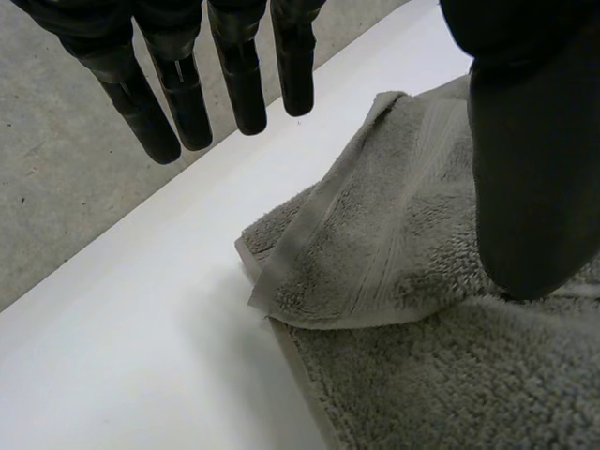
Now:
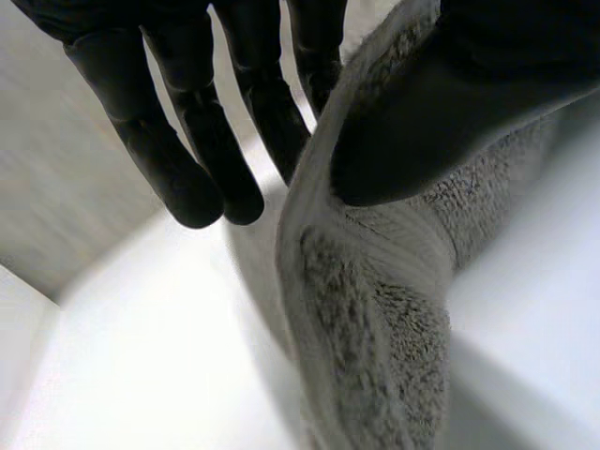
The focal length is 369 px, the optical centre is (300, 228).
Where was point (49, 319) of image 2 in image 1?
out of view
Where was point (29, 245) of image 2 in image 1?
out of view
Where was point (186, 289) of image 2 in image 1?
out of view
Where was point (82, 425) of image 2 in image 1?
out of view
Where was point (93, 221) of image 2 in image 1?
out of view
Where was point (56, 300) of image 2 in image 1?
out of view
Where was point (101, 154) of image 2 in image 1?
out of view
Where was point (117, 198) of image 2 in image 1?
out of view
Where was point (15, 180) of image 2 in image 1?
out of view
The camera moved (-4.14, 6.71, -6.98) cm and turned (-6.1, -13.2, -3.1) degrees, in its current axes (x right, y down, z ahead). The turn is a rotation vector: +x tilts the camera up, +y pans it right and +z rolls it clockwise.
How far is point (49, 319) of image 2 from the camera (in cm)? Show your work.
Match in image 1: out of view, so can't triangulate
Estimated depth ≈ 55.3 cm
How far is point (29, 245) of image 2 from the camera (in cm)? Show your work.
Match in image 1: out of view, so can't triangulate
Estimated depth ≈ 59.0 cm
